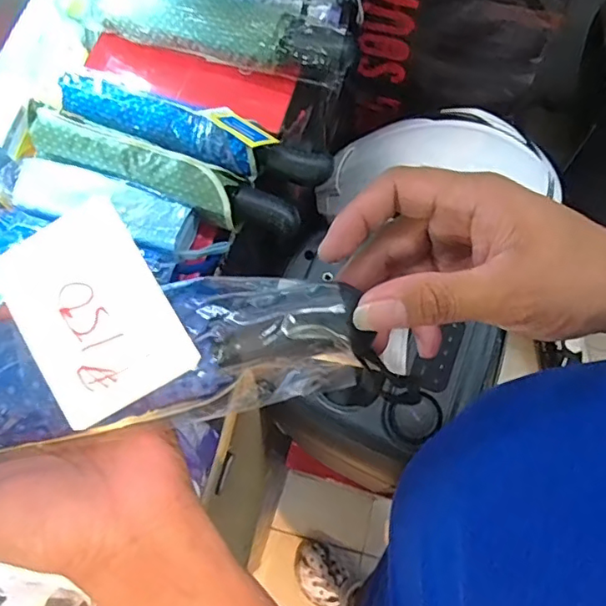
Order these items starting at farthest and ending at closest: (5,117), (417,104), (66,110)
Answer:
(417,104), (5,117), (66,110)

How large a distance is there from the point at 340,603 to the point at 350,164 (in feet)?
3.088

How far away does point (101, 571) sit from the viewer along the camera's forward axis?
238 mm

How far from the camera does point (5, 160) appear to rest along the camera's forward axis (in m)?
0.545

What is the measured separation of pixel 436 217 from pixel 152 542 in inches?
7.64

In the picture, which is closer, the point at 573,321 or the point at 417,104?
the point at 573,321

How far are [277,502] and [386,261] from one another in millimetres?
1049

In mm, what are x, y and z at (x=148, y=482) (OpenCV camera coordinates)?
(-70, 81, 252)

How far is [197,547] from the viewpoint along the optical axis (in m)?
0.252

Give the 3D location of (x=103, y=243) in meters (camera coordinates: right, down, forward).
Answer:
(-0.086, -0.026, 0.242)

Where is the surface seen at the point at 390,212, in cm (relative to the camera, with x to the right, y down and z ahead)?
(4.1, -4.3, 26.2)

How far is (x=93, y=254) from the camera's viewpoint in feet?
0.796

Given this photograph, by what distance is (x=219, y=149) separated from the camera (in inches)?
21.45

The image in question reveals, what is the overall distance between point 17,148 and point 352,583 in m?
1.063

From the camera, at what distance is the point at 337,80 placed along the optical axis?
0.571 metres

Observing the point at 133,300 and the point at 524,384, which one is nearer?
the point at 133,300

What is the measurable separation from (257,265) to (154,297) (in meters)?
0.433

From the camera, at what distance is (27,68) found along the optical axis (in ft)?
2.266

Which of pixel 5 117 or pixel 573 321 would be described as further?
pixel 5 117

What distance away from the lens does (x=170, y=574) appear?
243 mm

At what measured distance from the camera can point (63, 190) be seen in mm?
546

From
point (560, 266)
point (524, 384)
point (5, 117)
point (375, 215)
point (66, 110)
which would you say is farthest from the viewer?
point (5, 117)

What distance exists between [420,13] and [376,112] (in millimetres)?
193
